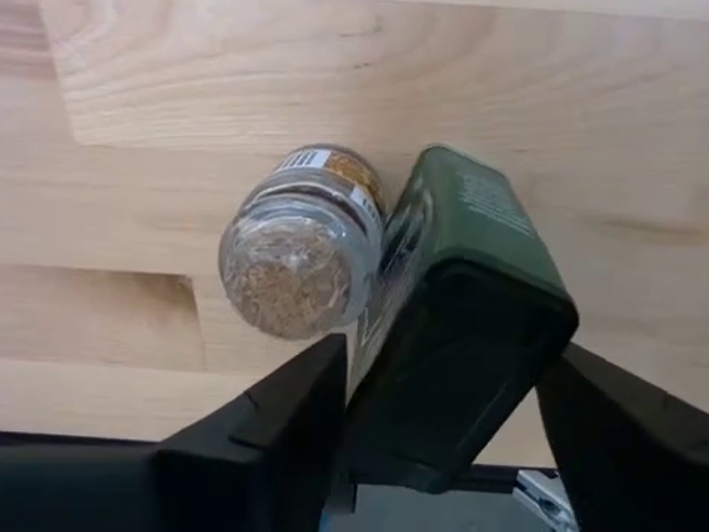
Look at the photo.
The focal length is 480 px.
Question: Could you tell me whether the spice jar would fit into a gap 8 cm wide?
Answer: yes

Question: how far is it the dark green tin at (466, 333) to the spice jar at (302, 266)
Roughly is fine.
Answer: about 4 cm

